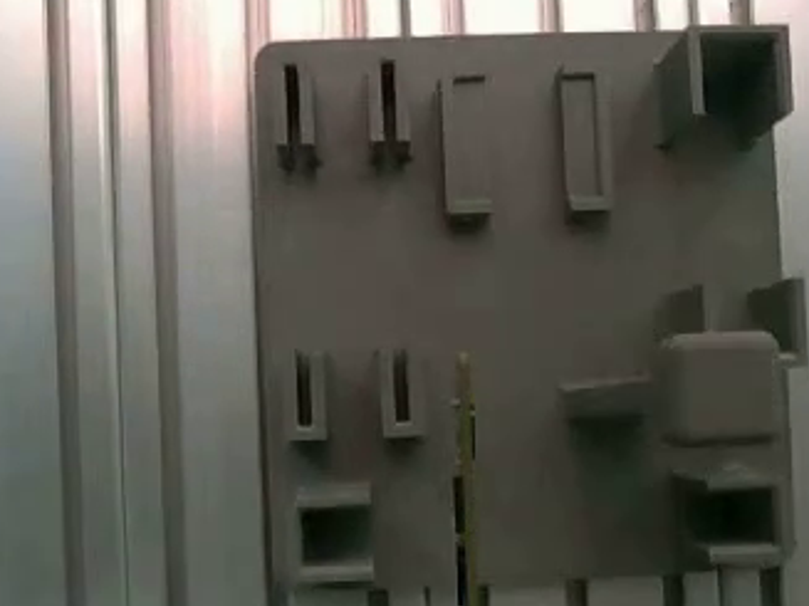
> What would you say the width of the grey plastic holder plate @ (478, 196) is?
20.1 cm
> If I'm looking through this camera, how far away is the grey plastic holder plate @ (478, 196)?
37.9 cm
